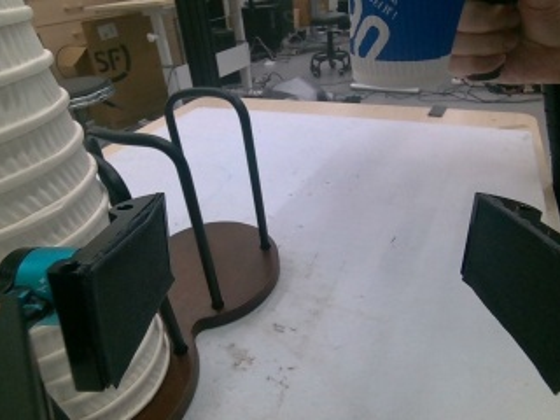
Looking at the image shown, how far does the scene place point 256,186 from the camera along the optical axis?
26.6 cm

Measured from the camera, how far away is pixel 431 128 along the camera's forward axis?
49.1 cm

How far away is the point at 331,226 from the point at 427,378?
0.497ft

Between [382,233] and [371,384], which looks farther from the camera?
[382,233]

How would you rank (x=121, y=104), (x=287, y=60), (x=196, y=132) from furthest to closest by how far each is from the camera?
(x=287, y=60)
(x=121, y=104)
(x=196, y=132)

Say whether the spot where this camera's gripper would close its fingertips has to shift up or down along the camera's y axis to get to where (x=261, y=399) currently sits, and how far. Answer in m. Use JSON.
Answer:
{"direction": "down", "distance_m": 0.095}

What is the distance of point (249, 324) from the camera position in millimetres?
249

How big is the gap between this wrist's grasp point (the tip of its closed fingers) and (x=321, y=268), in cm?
18.0

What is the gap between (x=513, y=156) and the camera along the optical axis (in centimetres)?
40.8

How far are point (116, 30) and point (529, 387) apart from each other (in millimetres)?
2541

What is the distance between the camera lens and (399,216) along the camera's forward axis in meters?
0.334

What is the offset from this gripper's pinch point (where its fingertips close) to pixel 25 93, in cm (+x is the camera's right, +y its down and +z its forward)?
(-9.2, -4.5, 0.8)

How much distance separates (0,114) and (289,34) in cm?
386.7

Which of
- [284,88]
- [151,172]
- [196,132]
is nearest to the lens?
[151,172]

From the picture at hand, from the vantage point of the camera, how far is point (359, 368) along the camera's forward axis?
215mm

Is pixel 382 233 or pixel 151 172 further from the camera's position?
pixel 151 172

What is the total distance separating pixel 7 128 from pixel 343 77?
3.054 m

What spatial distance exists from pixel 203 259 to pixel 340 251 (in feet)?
0.397

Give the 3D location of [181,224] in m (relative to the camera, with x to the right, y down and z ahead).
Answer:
(-0.092, 0.014, 0.355)

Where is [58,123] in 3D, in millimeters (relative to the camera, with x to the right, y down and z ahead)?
(-79, -31, 136)

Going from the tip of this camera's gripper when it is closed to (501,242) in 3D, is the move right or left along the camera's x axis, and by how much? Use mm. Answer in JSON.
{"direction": "right", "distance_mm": 41}

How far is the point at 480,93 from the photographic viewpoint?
242.3cm

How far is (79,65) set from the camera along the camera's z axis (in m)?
2.233

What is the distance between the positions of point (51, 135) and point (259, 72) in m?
3.206

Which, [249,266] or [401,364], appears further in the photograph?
[249,266]

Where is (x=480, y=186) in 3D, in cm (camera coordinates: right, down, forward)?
(19.3, -2.3, 36.3)

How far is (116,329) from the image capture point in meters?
0.074
